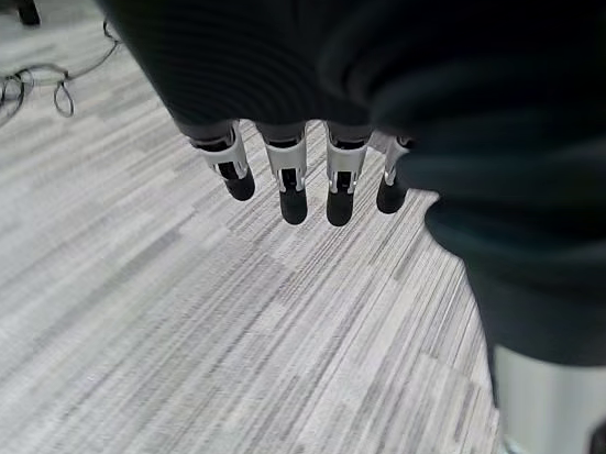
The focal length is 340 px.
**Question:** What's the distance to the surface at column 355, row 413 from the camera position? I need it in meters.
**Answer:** Roughly 0.548 m.

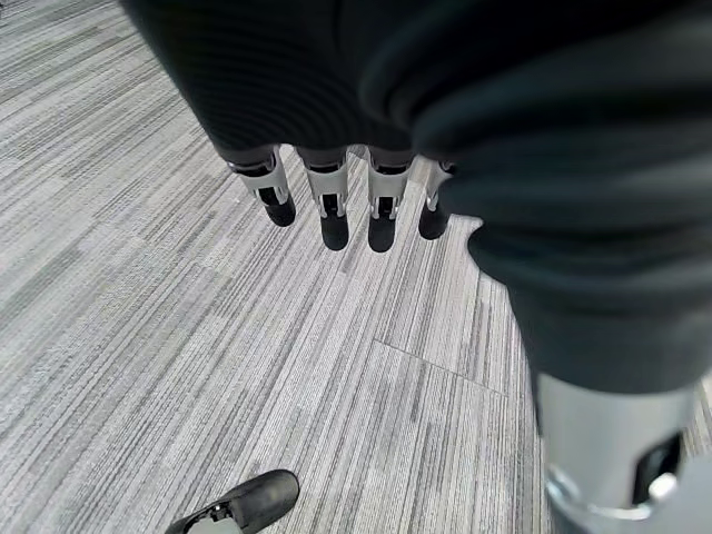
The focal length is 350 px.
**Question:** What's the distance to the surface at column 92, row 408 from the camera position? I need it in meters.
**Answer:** Roughly 0.483 m.

